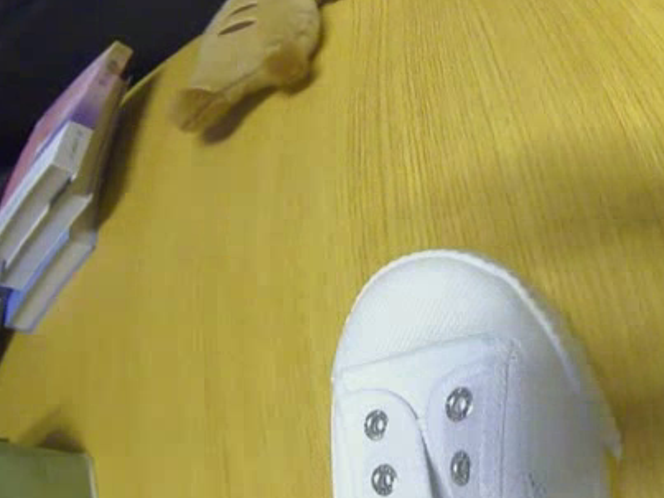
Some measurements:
Q: How far back from the lens is the white canvas shoe located at (463, 432)?
Options: 12.2 centimeters | 7.3 centimeters | 4.4 centimeters | 2.6 centimeters
A: 12.2 centimeters
Q: How far back from the lens is the surface at (285, 325)?
Options: 13.5 centimeters | 19.5 centimeters | 28.2 centimeters
A: 28.2 centimeters
Q: How far back from the lens is the surface at (621, 121)?
Options: 39.3 centimeters | 21.1 centimeters
A: 21.1 centimeters
Q: How far back from the lens is the brown plush toy located at (257, 37)?
Options: 74.8 centimeters | 146.1 centimeters | 38.3 centimeters
A: 38.3 centimeters
